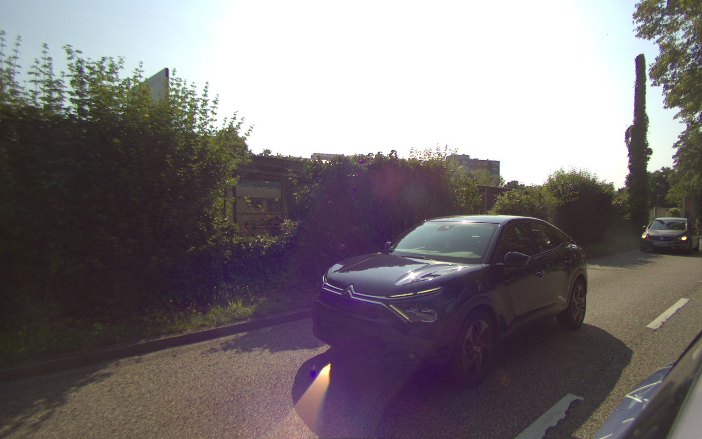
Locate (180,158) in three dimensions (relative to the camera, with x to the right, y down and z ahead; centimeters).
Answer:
(-250, -83, 549)

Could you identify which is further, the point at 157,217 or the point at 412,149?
the point at 412,149

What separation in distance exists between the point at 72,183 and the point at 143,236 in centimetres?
102

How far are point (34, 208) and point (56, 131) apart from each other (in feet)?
3.18

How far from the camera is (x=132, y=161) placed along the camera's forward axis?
198 inches

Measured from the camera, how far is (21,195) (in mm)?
4276

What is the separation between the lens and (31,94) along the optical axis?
4.94 metres

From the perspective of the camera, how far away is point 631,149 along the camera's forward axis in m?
22.5

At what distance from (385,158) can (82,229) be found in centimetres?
553

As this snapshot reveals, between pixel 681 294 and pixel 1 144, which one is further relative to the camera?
pixel 681 294

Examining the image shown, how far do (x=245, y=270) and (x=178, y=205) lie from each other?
145cm

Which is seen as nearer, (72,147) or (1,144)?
(1,144)

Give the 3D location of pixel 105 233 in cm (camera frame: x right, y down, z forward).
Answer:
(-330, 23, 497)

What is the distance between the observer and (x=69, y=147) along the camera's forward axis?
14.9ft

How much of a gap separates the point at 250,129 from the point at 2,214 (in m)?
3.46

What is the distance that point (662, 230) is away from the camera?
53.1 feet

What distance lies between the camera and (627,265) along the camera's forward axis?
11.3 meters

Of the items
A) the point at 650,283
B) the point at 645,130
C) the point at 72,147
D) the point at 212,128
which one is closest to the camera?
the point at 72,147

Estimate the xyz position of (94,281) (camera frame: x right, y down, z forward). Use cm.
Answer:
(-334, 84, 480)

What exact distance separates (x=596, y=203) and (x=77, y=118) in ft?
62.7

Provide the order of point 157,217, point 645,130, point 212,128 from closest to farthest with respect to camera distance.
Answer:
point 157,217 < point 212,128 < point 645,130

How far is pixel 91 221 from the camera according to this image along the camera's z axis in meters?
4.74

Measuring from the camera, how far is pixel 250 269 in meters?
6.07
